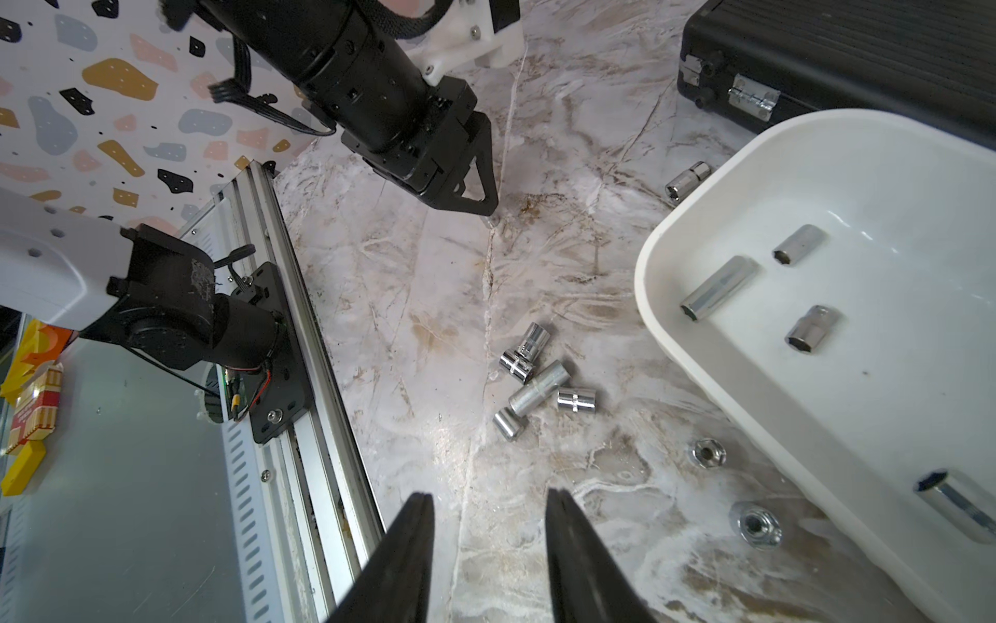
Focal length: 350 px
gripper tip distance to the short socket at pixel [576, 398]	15.9 centimeters
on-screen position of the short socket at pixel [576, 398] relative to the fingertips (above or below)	above
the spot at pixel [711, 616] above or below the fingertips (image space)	below
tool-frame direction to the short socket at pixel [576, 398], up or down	down
